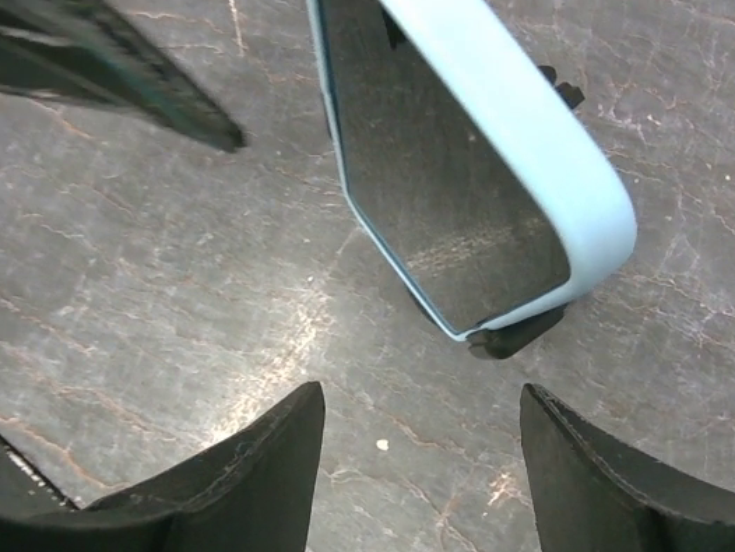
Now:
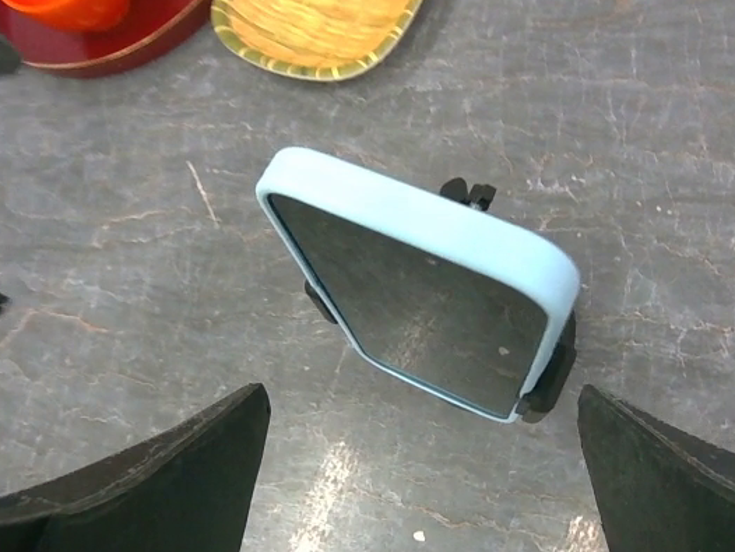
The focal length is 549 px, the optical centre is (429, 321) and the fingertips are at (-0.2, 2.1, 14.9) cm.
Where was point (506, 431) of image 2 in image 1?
[501, 363]
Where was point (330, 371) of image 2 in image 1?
[331, 250]
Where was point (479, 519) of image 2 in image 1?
[449, 443]
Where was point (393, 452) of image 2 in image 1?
[377, 353]
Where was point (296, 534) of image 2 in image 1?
[254, 410]
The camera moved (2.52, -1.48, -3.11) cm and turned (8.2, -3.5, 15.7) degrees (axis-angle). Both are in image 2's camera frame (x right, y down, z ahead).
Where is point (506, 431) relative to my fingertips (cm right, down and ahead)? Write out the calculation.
Same point in image 1: (501, 363)
Lens distortion: small
Without the rotation = (501, 363) rotated by (-8.2, 3.5, -15.7) degrees = (557, 417)
Parallax in x = 557 - 506 = 51 px
Pixels from centre = 557 - 429 = 128 px
Depth = (focal length · move right - pixels from centre · move ahead) / parallax = (549 · 2.52 - 128 · (-3.11)) / 51 = (1383.48 - (-398.08)) / 51 = 1781.56 / 51 = 34.9 cm
Right of the camera = (x - centre x) · depth / focal length = (506 - 429) · 34.9 / 549 = 4.9 cm
Down from the camera = (y - centre y) · depth / focal length = (431 - 321) · 34.9 / 549 = 7.0 cm
From the fingertips = (right, down, depth) - fingertips = (4.9, 7.0, 34.9) - (-0.2, 2.1, 14.9) = (5.1, 4.9, 20.0) cm
Between the fingers? no
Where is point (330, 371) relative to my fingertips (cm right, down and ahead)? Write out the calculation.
Same point in image 1: (331, 250)
Lens distortion: small
Without the rotation = (331, 250) rotated by (-8.2, 3.5, -15.7) degrees = (361, 352)
Parallax in x = 361 - 330 = 31 px
Pixels from centre = 361 - 429 = -68 px
Depth = (focal length · move right - pixels from centre · move ahead) / parallax = (549 · 2.52 - (-68) · (-3.11)) / 31 = (1383.48 - 211.48) / 31 = 1172 / 31 = 37.8 cm
Right of the camera = (x - centre x) · depth / focal length = (330 - 429) · 37.8 / 549 = -6.8 cm
Down from the camera = (y - centre y) · depth / focal length = (371 - 321) · 37.8 / 549 = 3.4 cm
From the fingertips = (right, down, depth) - fingertips = (-6.8, 3.4, 37.8) - (-0.2, 2.1, 14.9) = (-6.6, 1.3, 22.9) cm
Between the fingers? no
